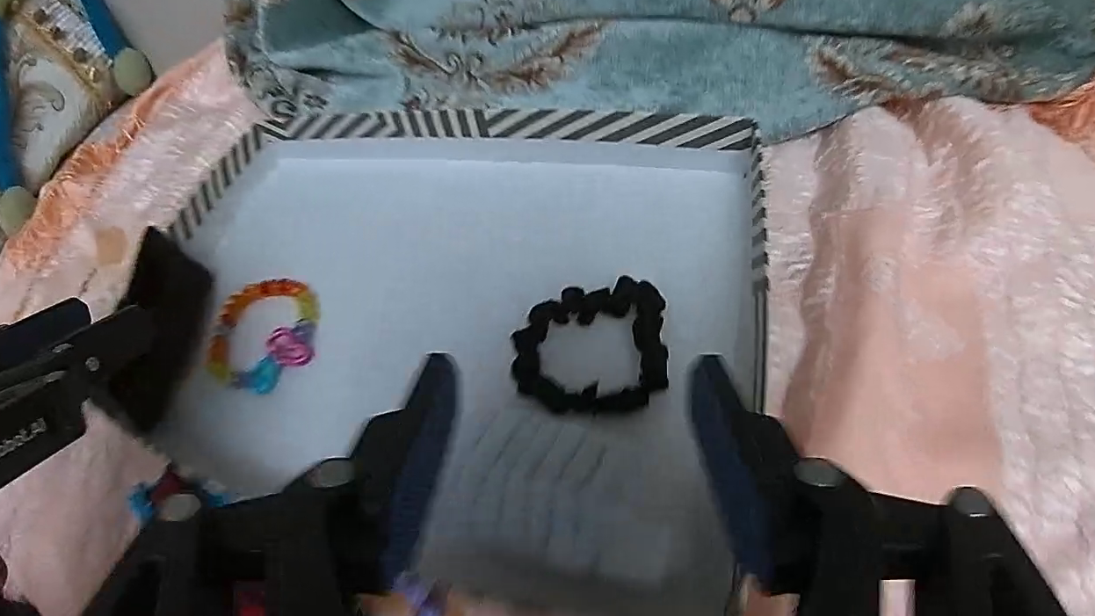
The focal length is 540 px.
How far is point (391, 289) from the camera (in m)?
0.26
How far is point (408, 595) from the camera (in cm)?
15.9
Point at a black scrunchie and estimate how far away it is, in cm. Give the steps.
Position in the image: (630, 295)
Edge pixels: (515, 348), (661, 343)
Size in the image = √((661 − 515)² + (348 − 343)²) = 146 px
Physical size ≈ 5.9 cm
Distance = focal length × physical size / size in the image = 540 × 5.9 / 146 = 21.8 cm
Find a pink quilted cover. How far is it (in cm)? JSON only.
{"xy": [991, 287], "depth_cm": 20.1}
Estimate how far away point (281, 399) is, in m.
0.22
